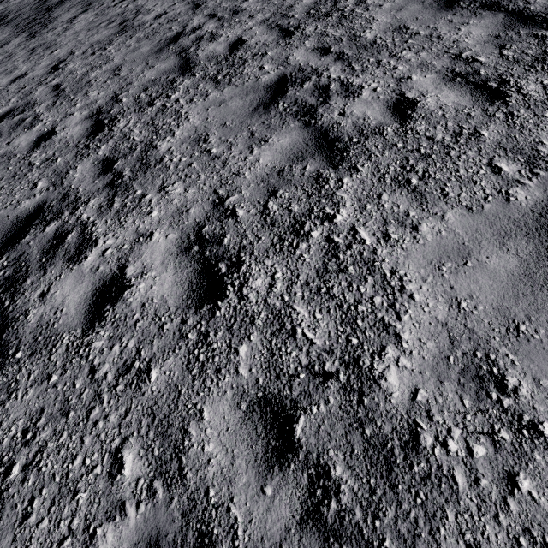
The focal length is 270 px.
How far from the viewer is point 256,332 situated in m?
2.21

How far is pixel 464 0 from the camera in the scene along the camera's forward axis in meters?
4.98

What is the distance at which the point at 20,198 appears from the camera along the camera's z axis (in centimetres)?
387

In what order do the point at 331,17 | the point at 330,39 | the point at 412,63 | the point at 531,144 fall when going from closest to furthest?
the point at 531,144
the point at 412,63
the point at 330,39
the point at 331,17

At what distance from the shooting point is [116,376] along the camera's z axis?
2199 millimetres

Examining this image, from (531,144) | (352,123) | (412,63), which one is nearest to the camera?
(531,144)

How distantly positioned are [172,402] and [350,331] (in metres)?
1.43

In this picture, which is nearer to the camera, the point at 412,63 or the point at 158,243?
the point at 158,243

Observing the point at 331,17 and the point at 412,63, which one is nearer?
the point at 412,63

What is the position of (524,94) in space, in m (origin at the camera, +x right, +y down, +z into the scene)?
(3.00, -2.15, 3.28)

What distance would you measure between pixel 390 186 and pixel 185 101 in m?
3.84

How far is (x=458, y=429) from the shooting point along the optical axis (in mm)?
1670

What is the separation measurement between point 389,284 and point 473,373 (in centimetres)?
81

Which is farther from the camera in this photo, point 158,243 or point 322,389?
point 158,243

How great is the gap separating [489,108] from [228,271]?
3.62m

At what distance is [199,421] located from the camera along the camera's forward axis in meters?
1.92

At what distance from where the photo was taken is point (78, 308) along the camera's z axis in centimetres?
263

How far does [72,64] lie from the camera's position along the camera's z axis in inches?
266

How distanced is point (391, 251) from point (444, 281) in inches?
18.6

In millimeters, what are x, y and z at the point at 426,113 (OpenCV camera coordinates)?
(1887, -1982, 3383)

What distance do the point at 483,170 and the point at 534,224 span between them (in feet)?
2.46

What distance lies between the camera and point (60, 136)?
4.73m

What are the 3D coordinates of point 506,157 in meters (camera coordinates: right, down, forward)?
(2.36, -1.18, 2.79)
